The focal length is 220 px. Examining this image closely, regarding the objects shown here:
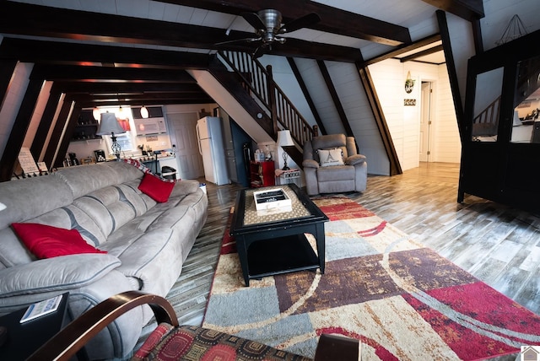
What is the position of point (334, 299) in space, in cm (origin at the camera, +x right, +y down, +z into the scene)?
(43, 80, 149)

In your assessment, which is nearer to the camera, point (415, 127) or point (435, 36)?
point (435, 36)

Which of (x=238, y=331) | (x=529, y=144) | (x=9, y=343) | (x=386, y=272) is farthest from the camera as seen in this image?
(x=529, y=144)

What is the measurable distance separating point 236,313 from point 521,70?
3399 millimetres

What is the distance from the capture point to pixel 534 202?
7.11ft

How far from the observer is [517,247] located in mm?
1902

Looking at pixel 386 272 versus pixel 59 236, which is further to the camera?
pixel 386 272

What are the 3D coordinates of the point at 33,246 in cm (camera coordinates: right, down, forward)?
(-131, 37, 123)

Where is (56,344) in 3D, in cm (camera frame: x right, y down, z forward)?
(-57, 44, 59)

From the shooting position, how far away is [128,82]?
4.45m

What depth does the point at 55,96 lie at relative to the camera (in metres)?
3.94

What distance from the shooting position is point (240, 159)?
17.6 ft

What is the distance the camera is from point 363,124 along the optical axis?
4.76 m

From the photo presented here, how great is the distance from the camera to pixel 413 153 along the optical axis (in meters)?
5.24

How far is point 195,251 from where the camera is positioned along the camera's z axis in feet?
7.64

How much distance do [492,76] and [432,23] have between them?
1.14 metres

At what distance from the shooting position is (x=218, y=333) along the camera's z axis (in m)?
0.88

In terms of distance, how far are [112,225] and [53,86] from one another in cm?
364

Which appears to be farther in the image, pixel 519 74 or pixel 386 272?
pixel 519 74

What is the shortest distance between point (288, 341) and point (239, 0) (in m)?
2.50

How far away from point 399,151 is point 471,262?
3570 mm

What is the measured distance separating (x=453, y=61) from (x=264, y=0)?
2.67m

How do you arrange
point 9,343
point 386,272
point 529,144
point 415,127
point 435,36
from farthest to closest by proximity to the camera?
point 415,127
point 435,36
point 529,144
point 386,272
point 9,343
